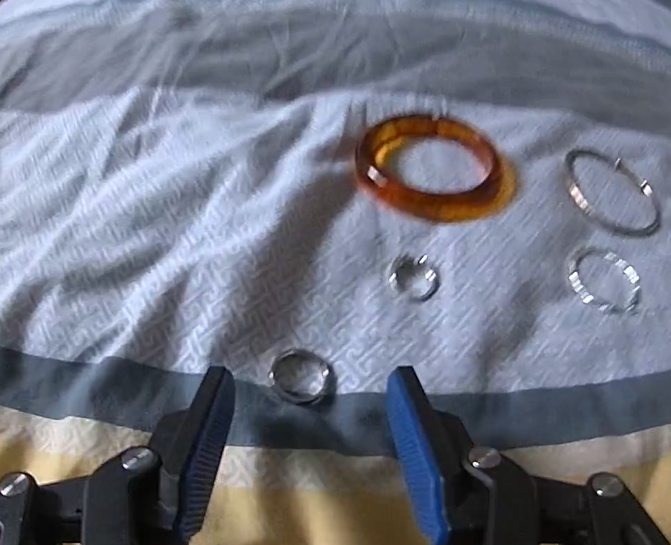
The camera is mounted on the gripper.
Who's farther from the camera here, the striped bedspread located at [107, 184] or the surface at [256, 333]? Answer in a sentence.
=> That would be the striped bedspread located at [107, 184].
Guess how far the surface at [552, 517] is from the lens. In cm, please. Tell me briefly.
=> Maybe 6.5 centimeters.
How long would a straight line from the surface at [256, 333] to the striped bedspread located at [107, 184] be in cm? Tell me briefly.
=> About 11.7 centimeters, straight-line.
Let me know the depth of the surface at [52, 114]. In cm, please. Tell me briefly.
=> Around 23.5 centimeters.
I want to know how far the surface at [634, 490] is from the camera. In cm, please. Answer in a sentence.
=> Its depth is about 12.1 centimeters.
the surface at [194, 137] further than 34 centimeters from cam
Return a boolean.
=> false
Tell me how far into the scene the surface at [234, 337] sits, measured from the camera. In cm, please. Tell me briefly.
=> 14.8 centimeters or so.
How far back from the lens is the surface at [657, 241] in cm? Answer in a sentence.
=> It's roughly 19.1 centimeters from the lens.
